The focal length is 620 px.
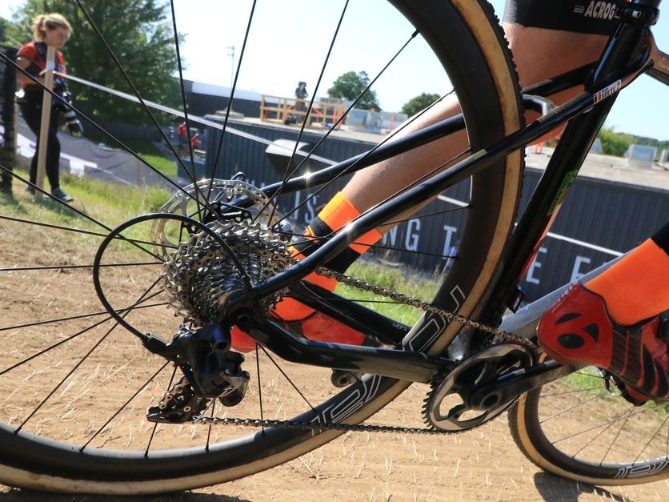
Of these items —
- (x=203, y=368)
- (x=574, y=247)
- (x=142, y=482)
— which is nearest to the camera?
(x=203, y=368)

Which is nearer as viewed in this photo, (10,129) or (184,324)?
(184,324)

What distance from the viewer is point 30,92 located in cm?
657

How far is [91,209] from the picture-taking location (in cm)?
639

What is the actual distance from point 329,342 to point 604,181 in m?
17.0

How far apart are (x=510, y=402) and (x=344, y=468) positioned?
2.26 ft

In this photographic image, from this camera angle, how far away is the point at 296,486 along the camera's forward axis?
204cm

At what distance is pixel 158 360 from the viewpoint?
2.72 meters

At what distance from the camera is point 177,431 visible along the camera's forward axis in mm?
2136

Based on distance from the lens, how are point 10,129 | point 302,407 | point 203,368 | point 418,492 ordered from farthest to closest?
point 10,129 → point 302,407 → point 418,492 → point 203,368

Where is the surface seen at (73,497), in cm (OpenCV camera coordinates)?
(-72, 68, 173)

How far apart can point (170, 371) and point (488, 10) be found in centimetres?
195

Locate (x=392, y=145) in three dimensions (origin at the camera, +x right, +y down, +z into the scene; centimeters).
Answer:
(16, -30, 174)

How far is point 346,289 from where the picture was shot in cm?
499

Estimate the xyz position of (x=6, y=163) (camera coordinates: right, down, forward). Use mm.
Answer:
(-3692, -983, 6923)

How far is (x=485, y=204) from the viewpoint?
1.64 m

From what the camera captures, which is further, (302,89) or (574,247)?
(574,247)

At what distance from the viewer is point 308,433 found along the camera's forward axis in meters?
1.88

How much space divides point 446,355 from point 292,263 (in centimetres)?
56

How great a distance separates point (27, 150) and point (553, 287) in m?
17.4

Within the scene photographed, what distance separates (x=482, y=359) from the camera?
1804 mm

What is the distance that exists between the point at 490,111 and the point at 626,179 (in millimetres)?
17767

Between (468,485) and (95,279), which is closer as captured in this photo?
(95,279)
